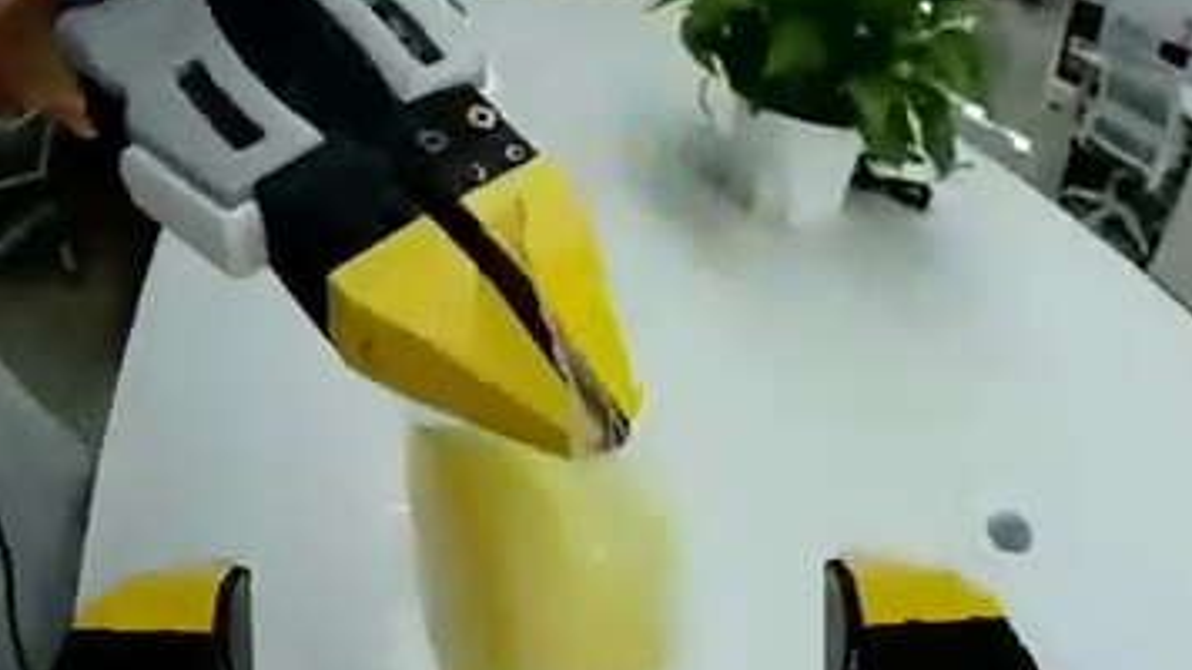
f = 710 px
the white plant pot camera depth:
700 mm.
